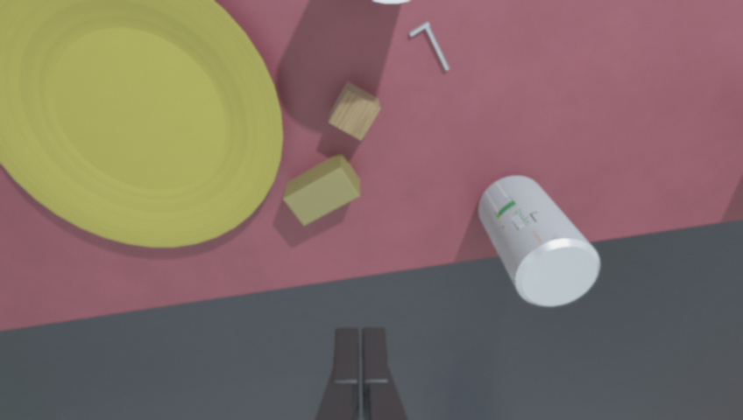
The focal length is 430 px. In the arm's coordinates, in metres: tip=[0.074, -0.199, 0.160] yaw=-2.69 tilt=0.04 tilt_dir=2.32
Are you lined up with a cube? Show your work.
Cube: pixel (354, 111)
Going straight down, the gripper lands at: (355, 124)
Gap right in the picture ≈ -0.001 m
Gap up in the picture ≈ 0.012 m
Picture right, in the arm's axes = (cos(yaw), sin(yaw)) = (cos(-2.69), sin(-2.69)) = (-0.900, -0.436)
Picture up, in the arm's axes = (-sin(yaw), cos(yaw)) = (0.436, -0.900)
Move = gap right × picture right + gap up × picture up = -0.001 × (-0.900, -0.436) + 0.012 × (0.436, -0.900) = (0.006, -0.010) m
Goal = tip + move = (0.074, -0.199) + (0.006, -0.010) = (0.080, -0.209) m
Distance to move = √(0.006² + (-0.010)²) = 0.012 m
Lined up (within 0.02 m)? 0.012 < 0.02, so yes
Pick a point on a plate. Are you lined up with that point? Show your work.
Plate: pixel (137, 116)
Going straight down, the gripper lands at: (355, 124)
Gap right in the picture ≈ -0.192 m
Gap up in the picture ≈ 0.001 m
Picture right, in the arm's axes = (cos(yaw), sin(yaw)) = (cos(-2.69), sin(-2.69)) = (-0.900, -0.436)
Picture up, in the arm's axes = (-sin(yaw), cos(yaw)) = (0.436, -0.900)
Move = gap right × picture right + gap up × picture up = -0.192 × (-0.900, -0.436) + 0.001 × (0.436, -0.900) = (0.173, 0.083) m
Goal = tip + move = (0.074, -0.199) + (0.173, 0.083) = (0.247, -0.116) m
Distance to move = √(0.173² + 0.083²) = 0.192 m
Lined up (within 0.02 m)? 0.192 ≥ 0.02, so no
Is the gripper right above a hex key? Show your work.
Hex key: pixel (433, 42)
Going straight down, the gripper lands at: (355, 124)
Gap right in the picture ≈ 0.065 m
Gap up in the picture ≈ 0.062 m
Picture right, in the arm's axes = (cos(yaw), sin(yaw)) = (cos(-2.69), sin(-2.69)) = (-0.900, -0.436)
Picture up, in the arm's axes = (-sin(yaw), cos(yaw)) = (0.436, -0.900)
Move = gap right × picture right + gap up × picture up = 0.065 × (-0.900, -0.436) + 0.062 × (0.436, -0.900) = (-0.031, -0.084) m
Goal = tip + move = (0.074, -0.199) + (-0.031, -0.084) = (0.043, -0.283) m
Distance to move = √((-0.031)² + (-0.084)²) = 0.090 m
Lined up (within 0.02 m)? 0.090 ≥ 0.02, so no
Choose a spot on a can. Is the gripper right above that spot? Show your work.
Can: pixel (537, 242)
Going straight down, the gripper lands at: (355, 124)
Gap right in the picture ≈ 0.137 m
Gap up in the picture ≈ -0.068 m
Picture right, in the arm's axes = (cos(yaw), sin(yaw)) = (cos(-2.69), sin(-2.69)) = (-0.900, -0.436)
Picture up, in the arm's axes = (-sin(yaw), cos(yaw)) = (0.436, -0.900)
Move = gap right × picture right + gap up × picture up = 0.137 × (-0.900, -0.436) + (-0.068) × (0.436, -0.900) = (-0.153, 0.001) m
Goal = tip + move = (0.074, -0.199) + (-0.153, 0.001) = (-0.079, -0.198) m
Distance to move = √((-0.153)² + 0.001²) = 0.153 m
Lined up (within 0.02 m)? 0.153 ≥ 0.02, so no
